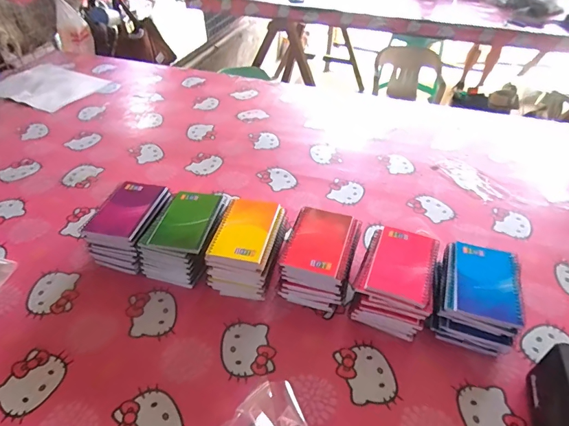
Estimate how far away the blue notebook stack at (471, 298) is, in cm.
56.5
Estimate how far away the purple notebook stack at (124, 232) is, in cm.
66.4
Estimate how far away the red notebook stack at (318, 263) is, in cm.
60.8
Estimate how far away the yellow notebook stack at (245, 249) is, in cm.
62.6
